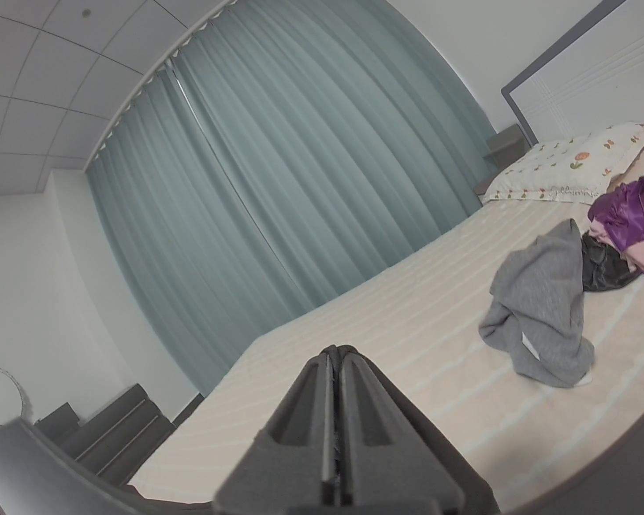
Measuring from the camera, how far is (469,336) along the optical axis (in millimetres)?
372

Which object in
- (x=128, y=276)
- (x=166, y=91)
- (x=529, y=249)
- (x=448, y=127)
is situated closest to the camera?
(x=529, y=249)

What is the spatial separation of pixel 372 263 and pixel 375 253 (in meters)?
0.069

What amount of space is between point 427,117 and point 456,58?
1.465ft

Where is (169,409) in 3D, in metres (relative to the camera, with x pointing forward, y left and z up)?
(1.707, 1.432, -1.450)

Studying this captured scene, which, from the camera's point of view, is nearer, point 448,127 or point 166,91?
point 448,127

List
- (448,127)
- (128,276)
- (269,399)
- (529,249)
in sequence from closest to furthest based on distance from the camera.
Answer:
1. (529,249)
2. (269,399)
3. (448,127)
4. (128,276)

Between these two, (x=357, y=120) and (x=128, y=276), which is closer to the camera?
(x=357, y=120)

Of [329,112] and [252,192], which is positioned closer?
[329,112]

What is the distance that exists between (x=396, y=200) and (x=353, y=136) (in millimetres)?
481

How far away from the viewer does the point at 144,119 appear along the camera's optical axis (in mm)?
1550

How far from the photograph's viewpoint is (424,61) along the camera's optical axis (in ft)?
3.591

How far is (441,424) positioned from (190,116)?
2.164 meters

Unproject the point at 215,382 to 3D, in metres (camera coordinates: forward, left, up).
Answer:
(1.951, 1.020, -1.210)

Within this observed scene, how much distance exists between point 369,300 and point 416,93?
4.251ft

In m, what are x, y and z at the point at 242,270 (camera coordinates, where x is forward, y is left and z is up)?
(1.619, 0.579, -0.097)

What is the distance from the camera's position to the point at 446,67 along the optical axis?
1.071 meters

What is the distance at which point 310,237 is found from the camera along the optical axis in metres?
1.479

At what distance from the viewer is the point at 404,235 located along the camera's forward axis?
4.463ft

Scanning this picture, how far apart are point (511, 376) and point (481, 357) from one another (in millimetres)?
69

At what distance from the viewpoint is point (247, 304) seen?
1671 mm

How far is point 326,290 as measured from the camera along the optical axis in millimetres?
1534

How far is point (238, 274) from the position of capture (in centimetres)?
163.3
